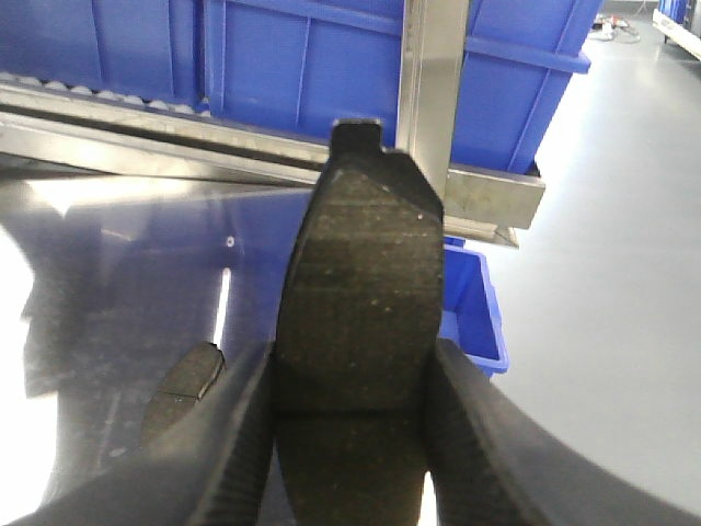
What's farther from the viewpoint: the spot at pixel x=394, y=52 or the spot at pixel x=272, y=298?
From the camera's viewpoint, the farther of the spot at pixel x=394, y=52 and the spot at pixel x=272, y=298 is the spot at pixel x=394, y=52.

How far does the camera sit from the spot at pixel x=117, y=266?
In this image, the depth of the spot at pixel x=117, y=266 is roughly 52.4 centimetres.

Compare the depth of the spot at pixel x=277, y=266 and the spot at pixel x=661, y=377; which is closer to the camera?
Of the spot at pixel x=277, y=266 and the spot at pixel x=661, y=377, the lower depth value goes to the spot at pixel x=277, y=266.

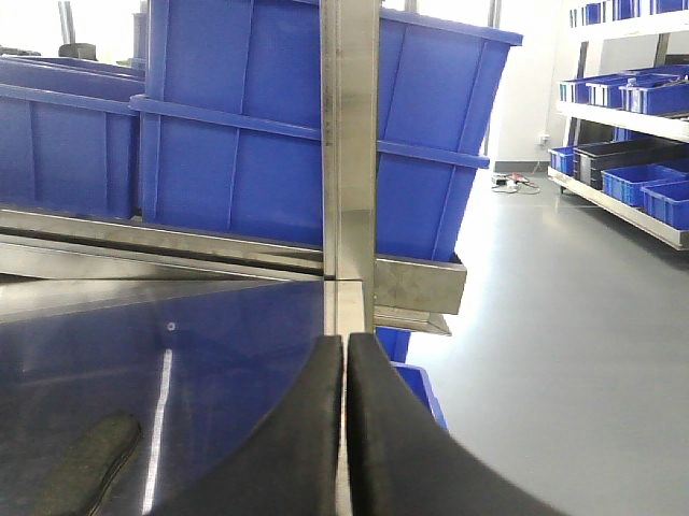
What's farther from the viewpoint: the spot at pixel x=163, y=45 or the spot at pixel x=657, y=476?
From the camera's viewpoint, the farther of the spot at pixel x=163, y=45 and the spot at pixel x=657, y=476 is the spot at pixel x=657, y=476.

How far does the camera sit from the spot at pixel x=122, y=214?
In this image, the depth of the spot at pixel x=122, y=214 is roughly 76.7 centimetres.

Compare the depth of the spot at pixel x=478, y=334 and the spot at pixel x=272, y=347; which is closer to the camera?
Of the spot at pixel x=478, y=334 and the spot at pixel x=272, y=347, the lower depth value goes to the spot at pixel x=272, y=347.

